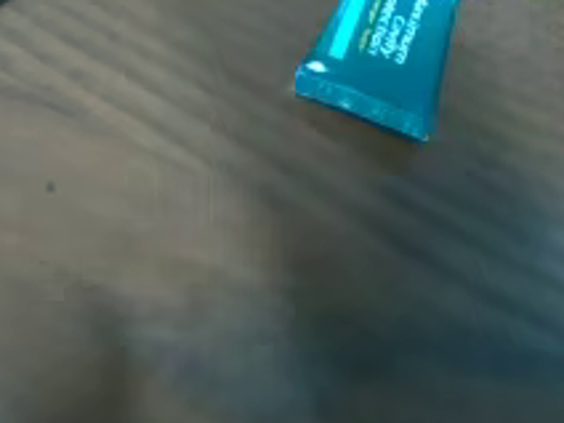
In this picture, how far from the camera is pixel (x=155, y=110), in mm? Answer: 200 millimeters
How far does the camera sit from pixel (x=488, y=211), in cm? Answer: 19.8 centimeters
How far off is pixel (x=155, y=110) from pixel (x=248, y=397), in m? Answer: 0.069 meters
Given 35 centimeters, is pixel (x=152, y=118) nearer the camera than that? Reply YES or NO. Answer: YES
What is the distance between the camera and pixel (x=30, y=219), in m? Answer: 0.187 meters
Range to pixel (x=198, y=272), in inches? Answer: 7.3 inches
